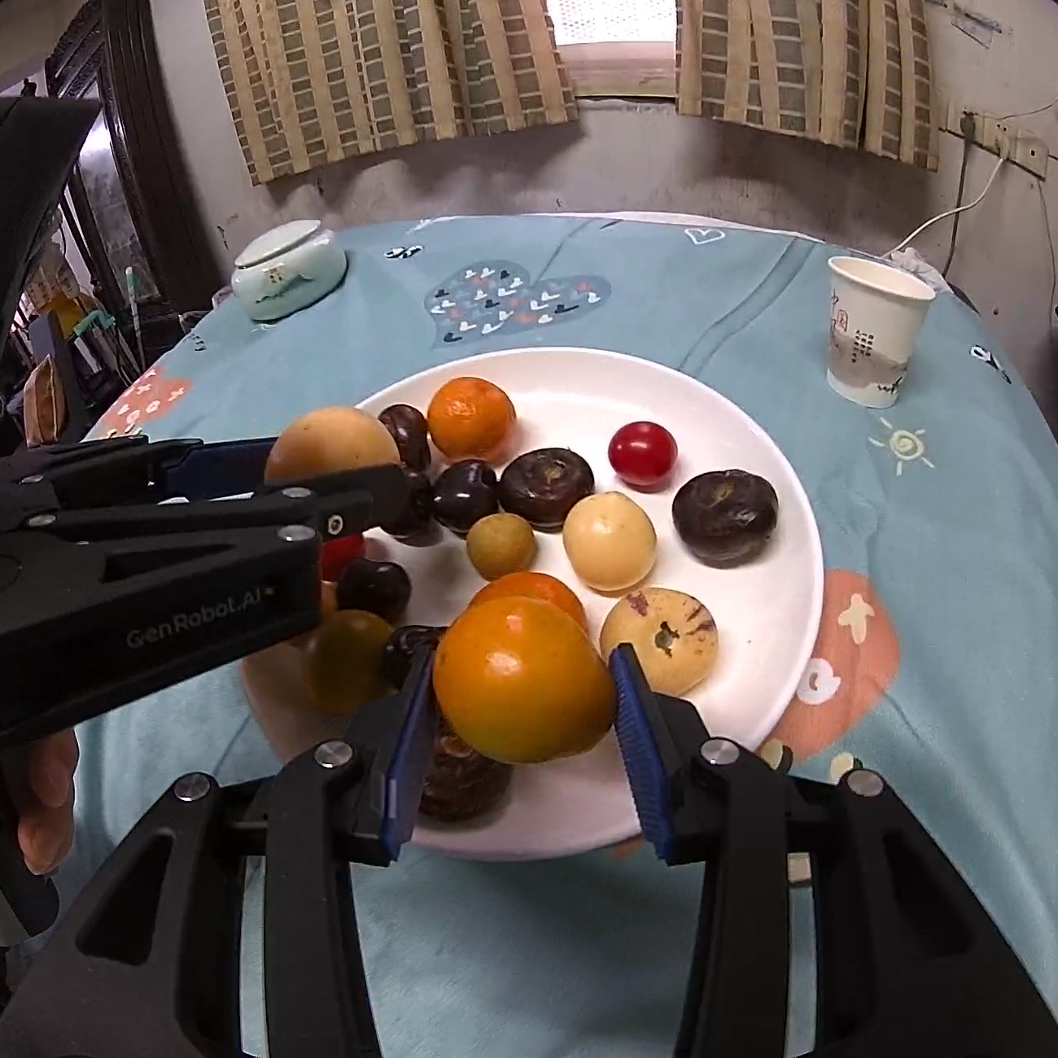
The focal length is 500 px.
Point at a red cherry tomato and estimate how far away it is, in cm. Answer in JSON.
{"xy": [641, 449], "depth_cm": 22.5}
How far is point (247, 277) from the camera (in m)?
0.430
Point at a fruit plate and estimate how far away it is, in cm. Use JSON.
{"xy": [574, 398], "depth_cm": 27.2}
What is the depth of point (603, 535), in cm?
19.1
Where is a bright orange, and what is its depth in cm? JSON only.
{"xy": [519, 681], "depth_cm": 9.6}
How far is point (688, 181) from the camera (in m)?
0.778
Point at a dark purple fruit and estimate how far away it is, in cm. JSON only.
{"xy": [723, 512], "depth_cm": 19.2}
